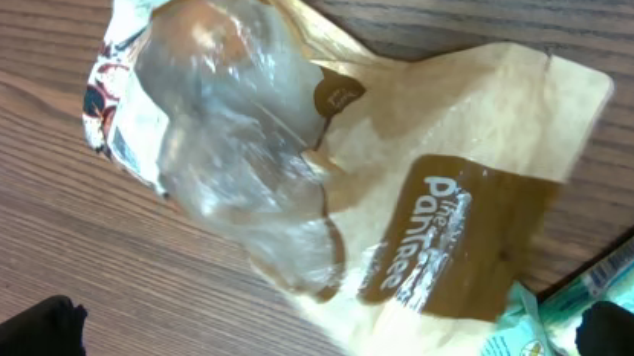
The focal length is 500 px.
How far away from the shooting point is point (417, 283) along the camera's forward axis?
0.658 feet

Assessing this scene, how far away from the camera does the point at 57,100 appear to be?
269 mm

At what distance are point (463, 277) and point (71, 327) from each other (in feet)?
0.48

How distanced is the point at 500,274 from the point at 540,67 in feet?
0.28

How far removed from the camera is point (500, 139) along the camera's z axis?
172 millimetres

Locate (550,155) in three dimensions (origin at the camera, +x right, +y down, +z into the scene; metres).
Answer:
(0.086, -0.008, 0.177)

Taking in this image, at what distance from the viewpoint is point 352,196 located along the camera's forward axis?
18.3cm

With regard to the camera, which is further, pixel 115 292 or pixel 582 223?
pixel 115 292

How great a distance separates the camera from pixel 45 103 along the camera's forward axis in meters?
0.27

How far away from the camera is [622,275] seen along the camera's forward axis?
0.667 feet

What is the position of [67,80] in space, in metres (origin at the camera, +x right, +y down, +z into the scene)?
(-0.130, -0.052, 0.263)

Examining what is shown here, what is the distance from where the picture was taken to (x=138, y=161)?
9.08 inches

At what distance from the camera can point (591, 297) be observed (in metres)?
0.21

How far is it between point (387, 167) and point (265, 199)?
0.163 ft

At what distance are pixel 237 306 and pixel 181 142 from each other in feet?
0.40

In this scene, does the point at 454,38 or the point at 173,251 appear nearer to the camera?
the point at 454,38

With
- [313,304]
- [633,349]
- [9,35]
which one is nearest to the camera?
[633,349]

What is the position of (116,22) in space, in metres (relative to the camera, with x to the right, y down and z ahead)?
(-0.085, -0.066, 0.210)

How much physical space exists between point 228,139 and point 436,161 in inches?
3.12

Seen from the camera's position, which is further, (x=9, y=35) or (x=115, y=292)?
(x=115, y=292)

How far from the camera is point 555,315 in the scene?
8.68 inches

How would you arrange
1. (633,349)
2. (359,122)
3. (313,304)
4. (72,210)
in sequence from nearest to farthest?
(633,349), (359,122), (313,304), (72,210)

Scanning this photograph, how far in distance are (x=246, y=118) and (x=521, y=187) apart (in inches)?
4.21
